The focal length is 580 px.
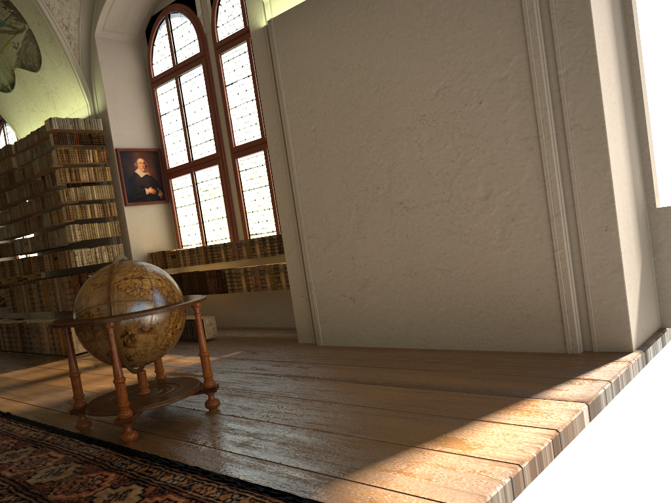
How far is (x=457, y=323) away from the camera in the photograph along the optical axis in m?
5.84

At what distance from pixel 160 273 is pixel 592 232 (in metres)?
3.66

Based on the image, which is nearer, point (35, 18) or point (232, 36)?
point (232, 36)

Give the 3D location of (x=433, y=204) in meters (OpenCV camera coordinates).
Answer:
(0.98, -0.59, 5.82)

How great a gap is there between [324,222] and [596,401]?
12.2ft

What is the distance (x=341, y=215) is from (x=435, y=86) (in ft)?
5.86

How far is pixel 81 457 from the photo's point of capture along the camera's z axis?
4213 millimetres

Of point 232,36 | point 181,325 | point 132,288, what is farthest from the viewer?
point 232,36

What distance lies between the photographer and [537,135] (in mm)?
5031

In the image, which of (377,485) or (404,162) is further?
(404,162)

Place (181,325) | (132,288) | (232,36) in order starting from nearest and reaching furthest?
(132,288) < (181,325) < (232,36)

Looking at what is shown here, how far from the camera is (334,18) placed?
248 inches

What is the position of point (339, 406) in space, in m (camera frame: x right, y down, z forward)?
(0.03, 1.13, 4.59)

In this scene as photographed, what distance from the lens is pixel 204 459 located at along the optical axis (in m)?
3.87

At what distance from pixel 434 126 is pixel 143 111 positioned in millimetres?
6626

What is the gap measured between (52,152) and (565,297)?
26.6 ft

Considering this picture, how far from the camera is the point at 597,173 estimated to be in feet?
15.9

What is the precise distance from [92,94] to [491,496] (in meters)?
9.78

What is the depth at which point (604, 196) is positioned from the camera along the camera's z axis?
483 cm

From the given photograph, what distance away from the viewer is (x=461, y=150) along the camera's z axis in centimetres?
553

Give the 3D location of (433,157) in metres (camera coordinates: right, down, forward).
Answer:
(0.97, -1.04, 5.74)

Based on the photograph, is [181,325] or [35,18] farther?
[35,18]

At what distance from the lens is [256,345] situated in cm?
783
